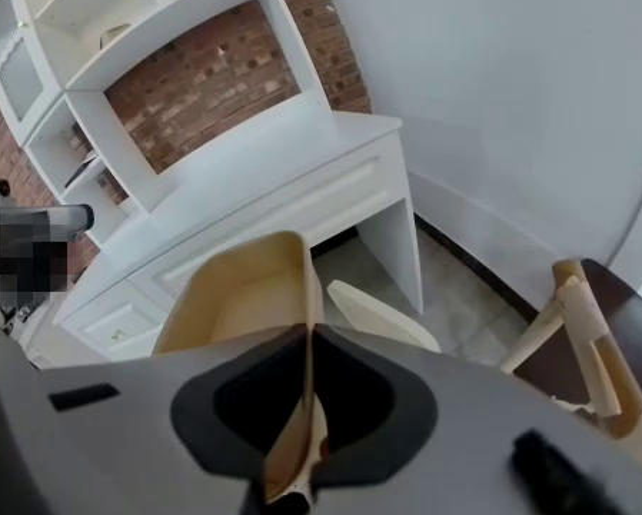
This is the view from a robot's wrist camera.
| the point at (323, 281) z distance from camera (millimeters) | 1182 |
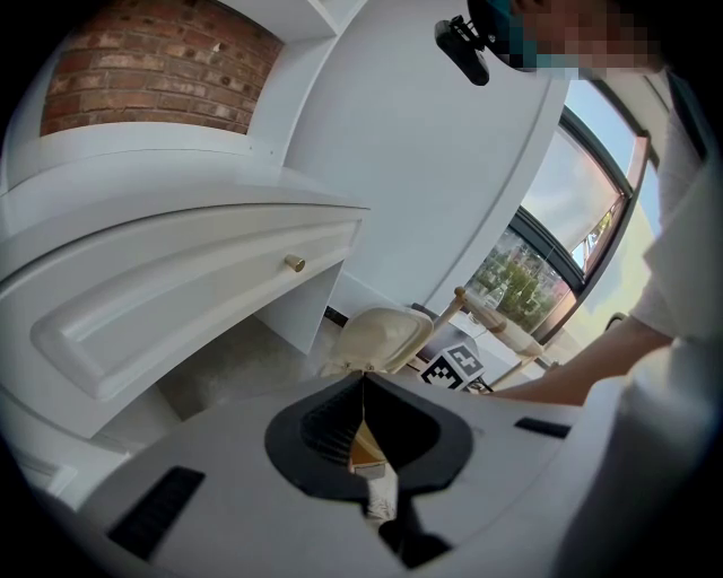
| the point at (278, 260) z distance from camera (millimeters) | 207 |
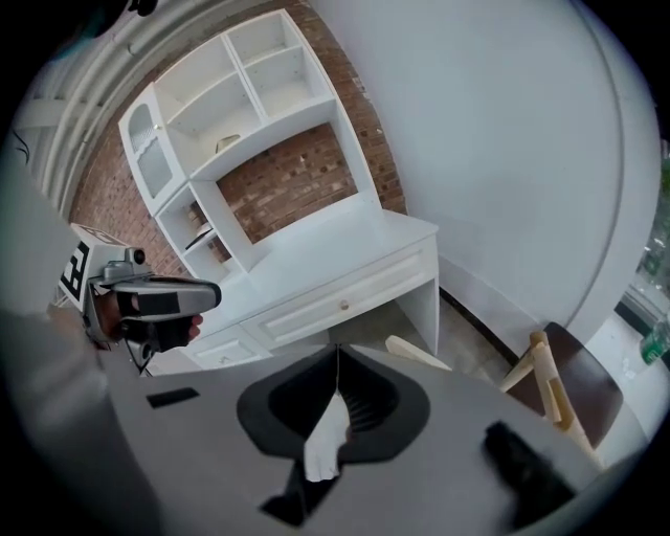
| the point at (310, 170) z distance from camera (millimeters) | 856 |
